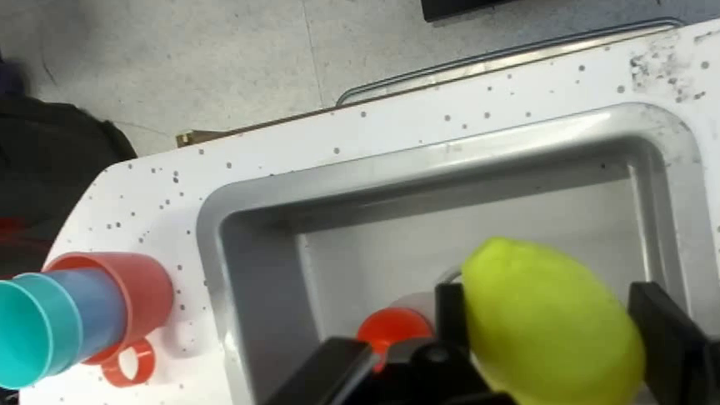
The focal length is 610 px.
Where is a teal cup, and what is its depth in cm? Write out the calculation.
Pixel: (20, 327)
Edges: (2, 280), (41, 377)
Apparent span = √((41 − 2)² + (377 − 280)²) = 105 px
True span ≈ 4.6 cm
Distance from the camera = focal length × true span ÷ apparent span = 610 × 4.6 ÷ 105 = 26.7 cm
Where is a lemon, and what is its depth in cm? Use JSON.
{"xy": [557, 346], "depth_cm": 14.4}
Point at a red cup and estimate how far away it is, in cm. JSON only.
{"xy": [138, 275], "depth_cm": 31.9}
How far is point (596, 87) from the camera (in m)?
0.27
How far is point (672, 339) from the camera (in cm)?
13.3
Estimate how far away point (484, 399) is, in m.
0.10
